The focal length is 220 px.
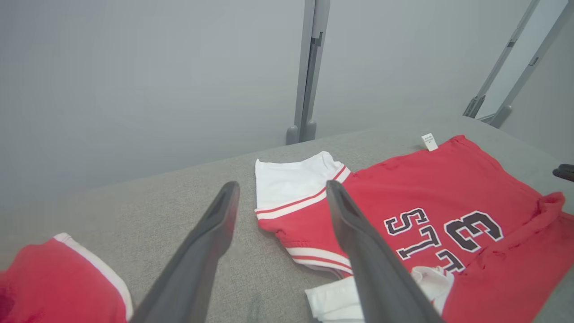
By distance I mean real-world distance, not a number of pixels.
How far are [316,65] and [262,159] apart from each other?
1.283 feet

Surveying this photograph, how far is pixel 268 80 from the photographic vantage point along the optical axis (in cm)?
57.8

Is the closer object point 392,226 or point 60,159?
point 392,226

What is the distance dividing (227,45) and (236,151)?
0.287m

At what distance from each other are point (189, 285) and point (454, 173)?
407 mm

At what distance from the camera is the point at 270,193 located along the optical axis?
0.287 meters

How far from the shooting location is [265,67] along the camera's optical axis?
0.551 m

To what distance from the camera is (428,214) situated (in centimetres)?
27.8

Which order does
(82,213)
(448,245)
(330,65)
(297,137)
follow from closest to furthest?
1. (448,245)
2. (82,213)
3. (330,65)
4. (297,137)

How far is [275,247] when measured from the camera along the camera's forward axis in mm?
239

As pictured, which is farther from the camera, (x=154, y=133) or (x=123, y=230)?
(x=154, y=133)

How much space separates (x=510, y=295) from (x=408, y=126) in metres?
0.377

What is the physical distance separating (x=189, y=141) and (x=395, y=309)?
2.000 ft

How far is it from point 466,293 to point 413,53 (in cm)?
78.4

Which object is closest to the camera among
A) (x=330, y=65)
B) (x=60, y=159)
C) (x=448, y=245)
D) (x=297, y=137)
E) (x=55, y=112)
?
(x=448, y=245)

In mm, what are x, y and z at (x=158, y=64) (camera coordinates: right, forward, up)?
(-265, 447, 221)

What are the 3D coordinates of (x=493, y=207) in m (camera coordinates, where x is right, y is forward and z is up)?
(0.282, 0.291, -0.050)

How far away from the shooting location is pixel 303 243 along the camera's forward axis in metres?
0.215

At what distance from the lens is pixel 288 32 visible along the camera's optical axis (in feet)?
1.720

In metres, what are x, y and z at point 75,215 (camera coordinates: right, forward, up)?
(-0.269, 0.269, -0.056)

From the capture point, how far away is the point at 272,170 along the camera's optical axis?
0.333 m

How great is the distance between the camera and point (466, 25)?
745 millimetres

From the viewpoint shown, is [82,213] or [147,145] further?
[147,145]
